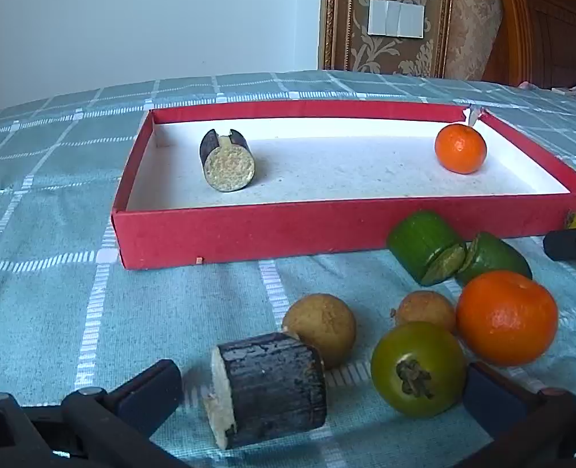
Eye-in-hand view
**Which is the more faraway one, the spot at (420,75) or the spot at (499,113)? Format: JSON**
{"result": "spot at (420,75)"}

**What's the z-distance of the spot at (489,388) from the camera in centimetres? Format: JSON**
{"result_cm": 10.7}

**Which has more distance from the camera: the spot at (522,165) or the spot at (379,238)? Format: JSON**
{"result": "spot at (522,165)"}

